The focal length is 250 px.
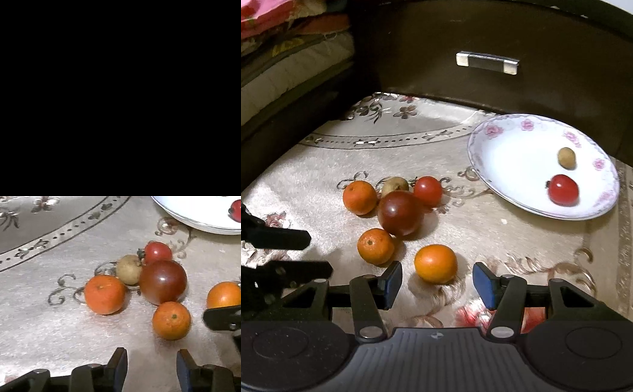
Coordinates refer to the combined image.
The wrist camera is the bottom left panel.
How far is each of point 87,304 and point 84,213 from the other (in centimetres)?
15.7

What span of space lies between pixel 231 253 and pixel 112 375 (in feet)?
0.70

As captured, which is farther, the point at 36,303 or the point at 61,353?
the point at 36,303

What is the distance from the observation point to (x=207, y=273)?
0.791ft

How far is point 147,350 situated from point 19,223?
24.3 centimetres

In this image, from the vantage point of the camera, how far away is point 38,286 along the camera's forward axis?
0.785 ft

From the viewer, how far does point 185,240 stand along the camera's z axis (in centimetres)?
27.3

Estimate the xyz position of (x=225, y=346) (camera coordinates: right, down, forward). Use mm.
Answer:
(88, 45, 190)

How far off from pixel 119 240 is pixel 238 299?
0.15 m

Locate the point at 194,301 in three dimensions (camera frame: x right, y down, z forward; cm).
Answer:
(6.8, 0.7, 22.1)

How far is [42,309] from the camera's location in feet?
0.73

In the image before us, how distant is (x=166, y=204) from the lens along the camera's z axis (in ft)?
0.97

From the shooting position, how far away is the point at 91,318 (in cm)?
21.5

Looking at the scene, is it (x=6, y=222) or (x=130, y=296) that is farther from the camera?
(x=6, y=222)

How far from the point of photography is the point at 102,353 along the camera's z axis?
0.19 meters

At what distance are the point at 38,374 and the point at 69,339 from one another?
110 mm

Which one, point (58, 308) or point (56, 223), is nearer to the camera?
point (58, 308)

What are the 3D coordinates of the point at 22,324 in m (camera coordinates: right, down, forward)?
(-0.091, 0.027, 0.212)

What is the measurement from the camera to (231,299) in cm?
18.9

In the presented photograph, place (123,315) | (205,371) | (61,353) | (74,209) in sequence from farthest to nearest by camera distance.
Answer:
(74,209) > (123,315) > (61,353) > (205,371)

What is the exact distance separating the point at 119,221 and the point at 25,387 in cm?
25.1

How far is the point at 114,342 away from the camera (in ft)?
0.66

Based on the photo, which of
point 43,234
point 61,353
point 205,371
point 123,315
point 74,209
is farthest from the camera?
point 74,209
